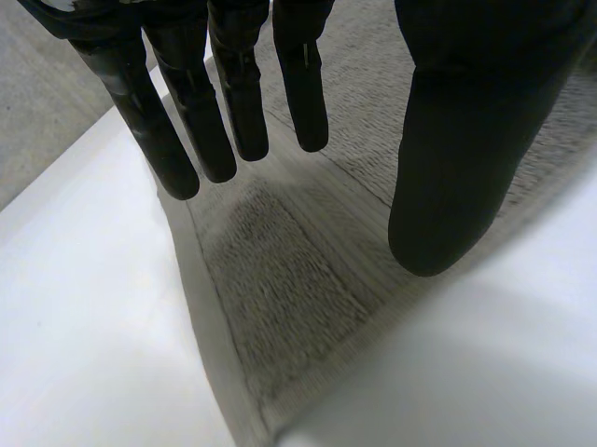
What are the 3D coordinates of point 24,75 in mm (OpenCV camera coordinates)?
(-394, -217, 521)

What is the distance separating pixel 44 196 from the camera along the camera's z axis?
0.49m

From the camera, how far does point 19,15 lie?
1.664ft

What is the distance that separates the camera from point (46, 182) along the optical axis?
521mm

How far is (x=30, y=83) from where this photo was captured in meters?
0.53

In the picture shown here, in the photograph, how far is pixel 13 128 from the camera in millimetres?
522

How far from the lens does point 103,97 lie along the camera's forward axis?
598 millimetres

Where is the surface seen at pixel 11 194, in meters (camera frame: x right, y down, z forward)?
(-0.422, -0.048, 0.532)

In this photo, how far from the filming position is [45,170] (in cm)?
55.5

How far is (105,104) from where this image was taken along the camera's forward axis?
602mm

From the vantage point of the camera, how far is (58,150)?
0.56 meters
